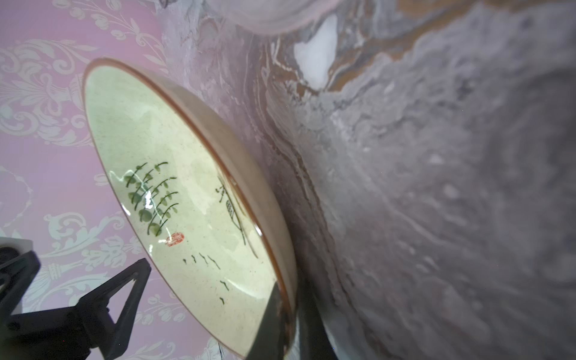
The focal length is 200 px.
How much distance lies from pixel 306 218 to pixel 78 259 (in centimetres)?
48.3

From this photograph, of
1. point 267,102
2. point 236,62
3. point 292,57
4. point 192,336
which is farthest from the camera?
point 192,336

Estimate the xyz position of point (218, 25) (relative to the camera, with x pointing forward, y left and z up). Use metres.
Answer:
(0.131, 0.046, 0.091)

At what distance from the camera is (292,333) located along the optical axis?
64mm

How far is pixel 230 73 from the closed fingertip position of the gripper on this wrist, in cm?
12.2

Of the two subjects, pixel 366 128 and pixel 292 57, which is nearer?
pixel 366 128

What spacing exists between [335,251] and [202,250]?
5.34 inches

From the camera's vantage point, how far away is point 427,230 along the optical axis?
4.8 centimetres

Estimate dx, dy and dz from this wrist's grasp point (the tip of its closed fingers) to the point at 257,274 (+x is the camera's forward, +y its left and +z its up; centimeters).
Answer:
(3.8, 2.0, -1.1)

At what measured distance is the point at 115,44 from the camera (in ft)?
1.279

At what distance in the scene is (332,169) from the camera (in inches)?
2.77

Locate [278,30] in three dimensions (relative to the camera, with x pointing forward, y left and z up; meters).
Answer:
(0.081, 0.005, 0.055)

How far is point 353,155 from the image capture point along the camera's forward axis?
0.204ft

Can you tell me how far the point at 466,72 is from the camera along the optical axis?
0.038m

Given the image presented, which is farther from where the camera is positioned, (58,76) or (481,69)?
(58,76)

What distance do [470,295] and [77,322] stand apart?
0.305m

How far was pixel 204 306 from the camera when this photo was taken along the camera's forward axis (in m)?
0.164

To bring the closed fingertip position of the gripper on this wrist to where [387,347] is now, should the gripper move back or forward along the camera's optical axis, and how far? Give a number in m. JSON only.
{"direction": "back", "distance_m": 0.030}

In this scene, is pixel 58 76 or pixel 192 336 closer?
pixel 58 76

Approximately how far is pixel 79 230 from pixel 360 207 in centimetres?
50.1

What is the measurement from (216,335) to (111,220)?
36.9 centimetres

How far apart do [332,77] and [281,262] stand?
0.197ft

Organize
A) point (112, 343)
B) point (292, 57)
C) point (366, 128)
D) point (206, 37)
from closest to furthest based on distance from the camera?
point (366, 128), point (292, 57), point (206, 37), point (112, 343)

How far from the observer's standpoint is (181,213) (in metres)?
0.171

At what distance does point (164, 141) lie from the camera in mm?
142

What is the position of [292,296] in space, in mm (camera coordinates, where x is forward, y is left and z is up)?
(76, -1, -43)

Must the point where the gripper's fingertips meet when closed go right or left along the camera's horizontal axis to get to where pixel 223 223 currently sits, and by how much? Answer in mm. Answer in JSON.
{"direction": "left", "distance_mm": 48}
